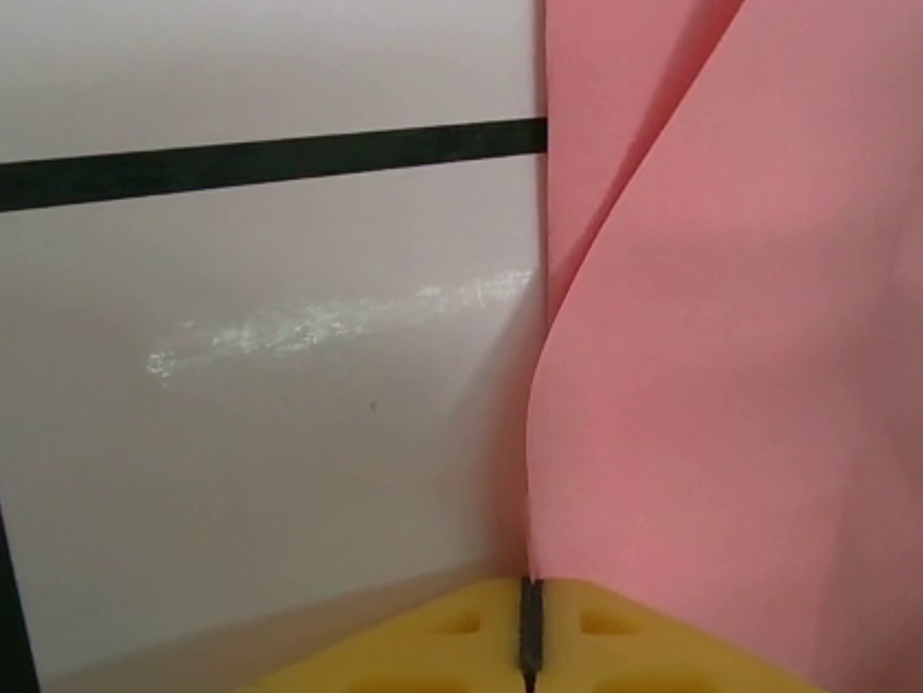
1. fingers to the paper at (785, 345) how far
About 47 millimetres
